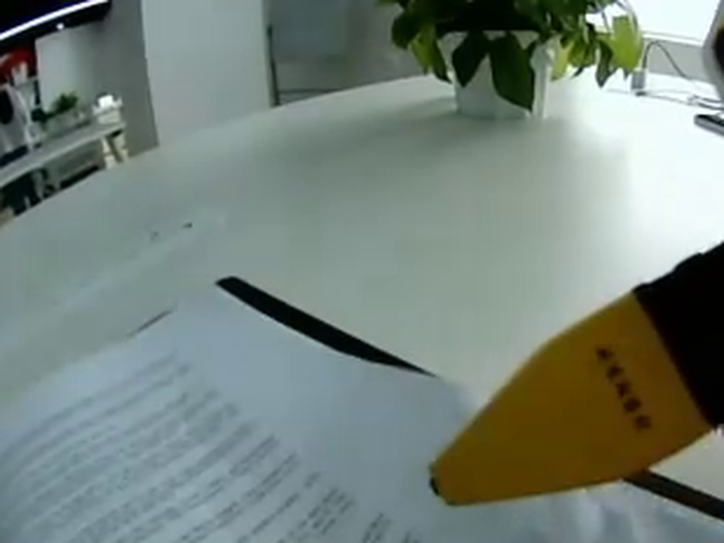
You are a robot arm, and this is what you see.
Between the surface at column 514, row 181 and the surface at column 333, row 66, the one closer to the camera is the surface at column 514, row 181.
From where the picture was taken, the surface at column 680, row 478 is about 13 cm away.
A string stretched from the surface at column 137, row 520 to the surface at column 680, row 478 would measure 19 cm.
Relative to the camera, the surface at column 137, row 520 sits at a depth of 14 cm.
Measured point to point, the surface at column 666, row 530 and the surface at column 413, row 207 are 30 cm apart.
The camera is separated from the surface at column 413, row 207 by 37 cm.
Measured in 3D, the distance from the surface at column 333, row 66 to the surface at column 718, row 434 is 326 cm.
